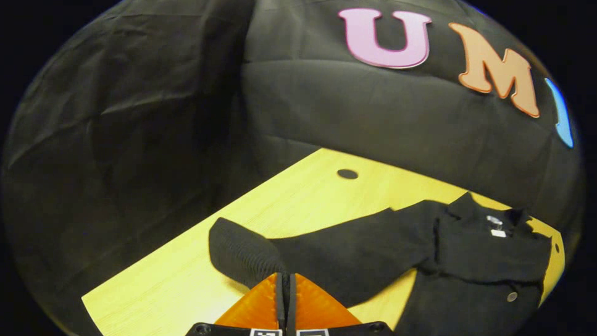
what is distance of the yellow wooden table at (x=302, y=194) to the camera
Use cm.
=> 36.8 cm
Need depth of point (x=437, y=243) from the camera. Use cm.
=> 22.0 cm
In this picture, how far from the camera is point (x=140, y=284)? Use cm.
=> 14.2 cm
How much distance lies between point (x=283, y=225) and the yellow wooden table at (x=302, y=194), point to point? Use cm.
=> 9.9 cm
